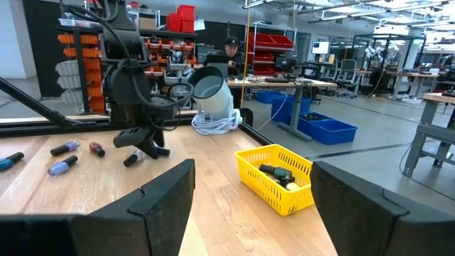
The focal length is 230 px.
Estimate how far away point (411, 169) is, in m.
2.191
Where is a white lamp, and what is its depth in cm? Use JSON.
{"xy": [217, 119], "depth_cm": 70.4}
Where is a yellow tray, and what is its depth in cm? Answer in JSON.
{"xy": [286, 201], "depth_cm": 34.4}
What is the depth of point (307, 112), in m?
3.377
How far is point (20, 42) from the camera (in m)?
4.160
